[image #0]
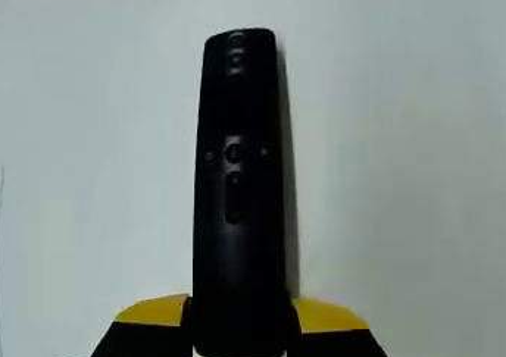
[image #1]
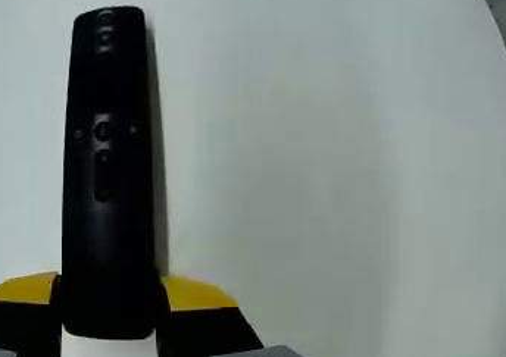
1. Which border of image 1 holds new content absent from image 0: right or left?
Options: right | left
right
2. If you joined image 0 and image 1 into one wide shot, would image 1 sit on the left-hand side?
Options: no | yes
no
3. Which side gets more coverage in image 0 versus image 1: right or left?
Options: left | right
left
